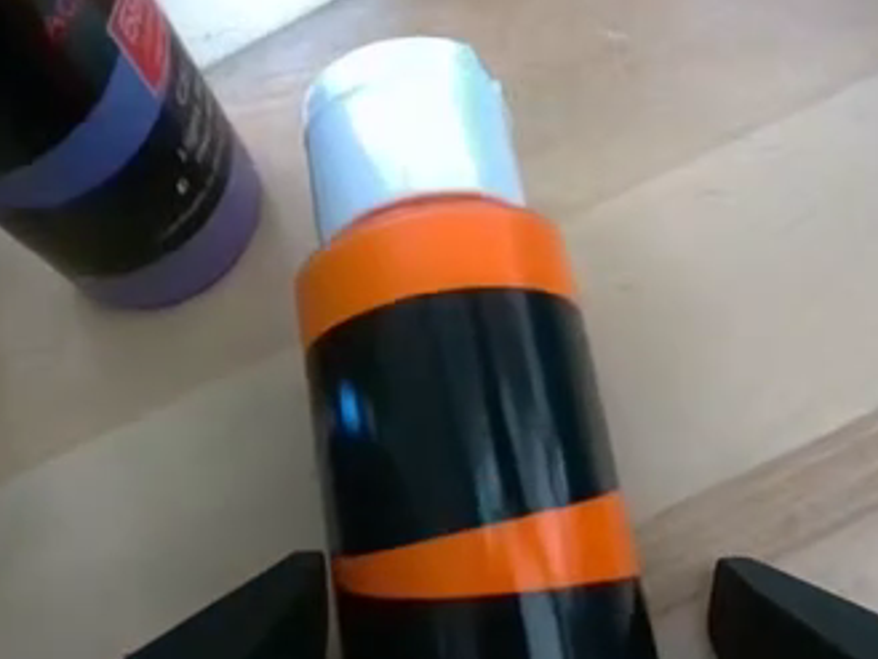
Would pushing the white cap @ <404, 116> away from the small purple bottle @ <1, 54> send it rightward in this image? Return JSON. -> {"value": "yes"}
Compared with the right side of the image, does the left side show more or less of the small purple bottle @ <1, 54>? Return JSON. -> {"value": "more"}
